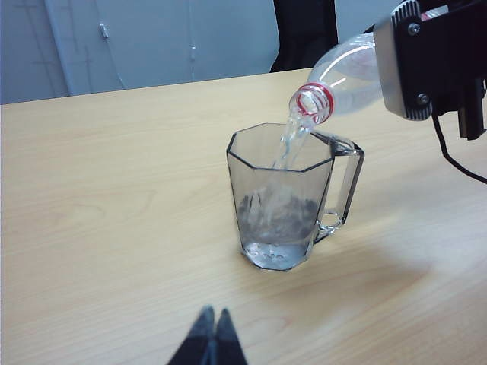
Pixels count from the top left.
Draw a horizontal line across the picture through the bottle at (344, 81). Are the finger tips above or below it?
below
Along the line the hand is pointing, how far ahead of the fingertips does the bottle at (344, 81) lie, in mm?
207 millimeters
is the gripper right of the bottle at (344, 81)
nope
